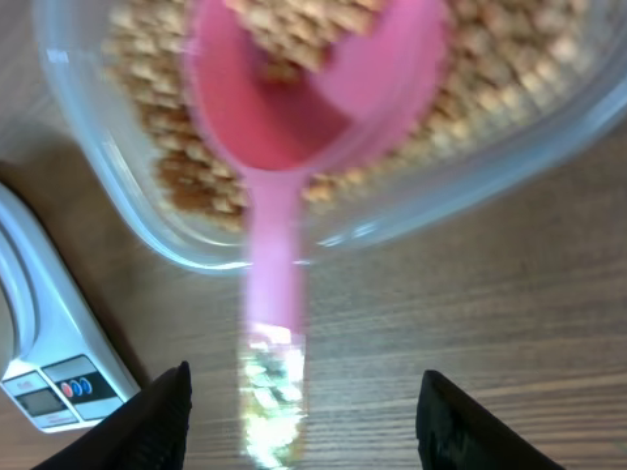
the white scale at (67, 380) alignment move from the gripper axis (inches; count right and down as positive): [-7, 6]
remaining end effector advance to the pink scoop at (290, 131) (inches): 2
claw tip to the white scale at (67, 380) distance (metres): 0.29
